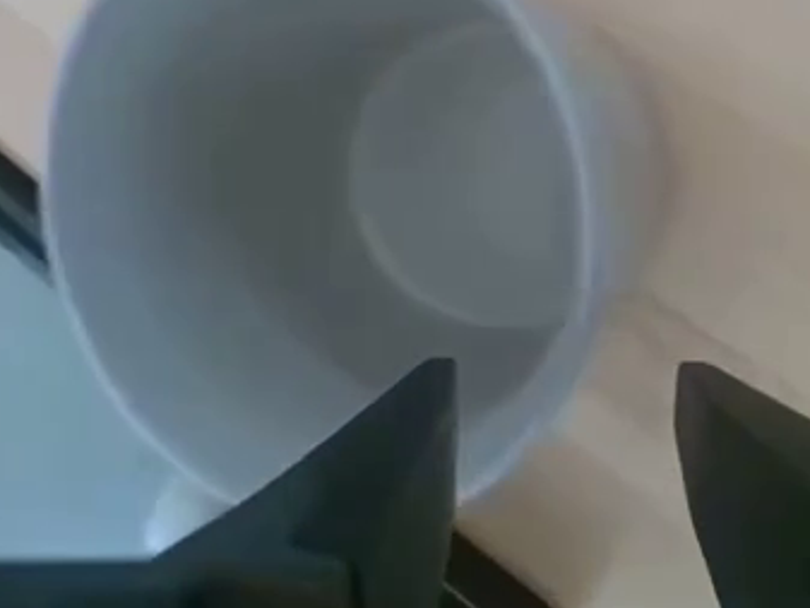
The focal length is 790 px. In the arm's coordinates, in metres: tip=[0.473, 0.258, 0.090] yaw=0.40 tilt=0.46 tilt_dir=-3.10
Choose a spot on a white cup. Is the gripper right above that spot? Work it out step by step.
White cup: pixel (352, 162)
Spot straight below the gripper: (719, 260)
Error right in the picture ≈ -0.102 m
Error up in the picture ≈ 0.021 m
Picture right, in the arm's axes = (cos(yaw), sin(yaw)) = (cos(0.40), sin(0.40)) = (0.921, 0.389)
Picture up, in the arm's axes = (-sin(yaw), cos(yaw)) = (-0.389, 0.921)
Move = error right · picture right + error up · picture up = -0.102 · (0.921, 0.389) + 0.021 · (-0.389, 0.921) = (-0.102, -0.020) m
New position = tip + move = (0.473, 0.258) + (-0.102, -0.020) = (0.371, 0.238) m
Length of the move = √((-0.102)² + (-0.020)²) = 0.104 m
Lined up (within 0.02 m)? 0.104 ≥ 0.02, so no
